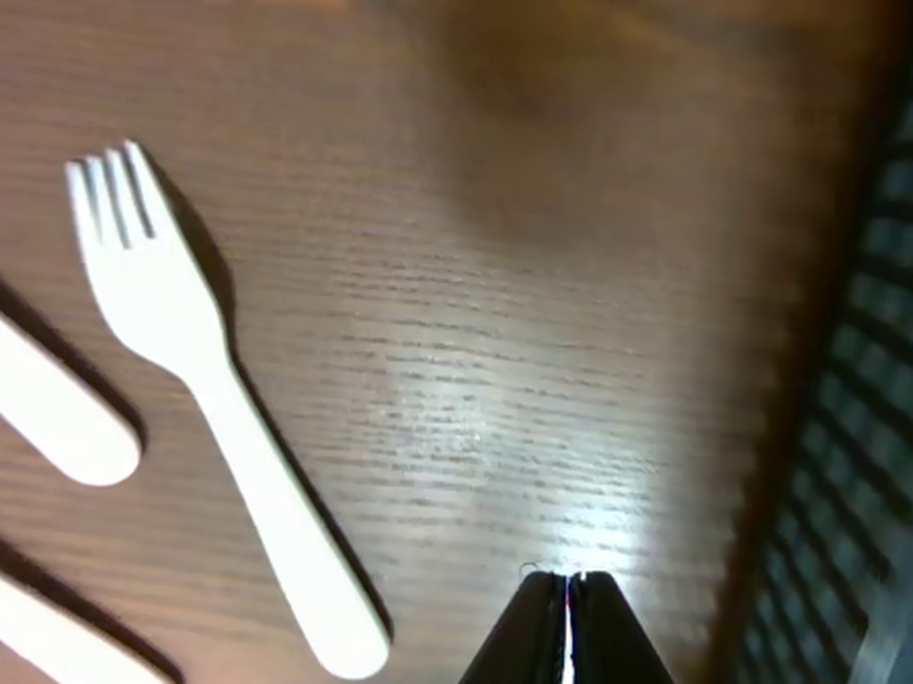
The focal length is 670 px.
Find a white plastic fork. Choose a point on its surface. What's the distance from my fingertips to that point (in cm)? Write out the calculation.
Where the fingertips would meet: pixel (550, 607), depth ≈ 9.5 cm
White plastic fork: pixel (156, 305), depth ≈ 16.5 cm
Ahead = object depth - fingertip depth = 16.5 - 9.5 = 7.0 cm
Right of the fingertips ≈ -9.9 cm
Down from the fingertips ≈ -5.0 cm
Straight-line distance = √(ahead² + right² + down²) = √(7.0² + (-9.9)² + (-5.0)²) = 13.1 cm
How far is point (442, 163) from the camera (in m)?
0.163
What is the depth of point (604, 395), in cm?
18.3
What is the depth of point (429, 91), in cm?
15.8
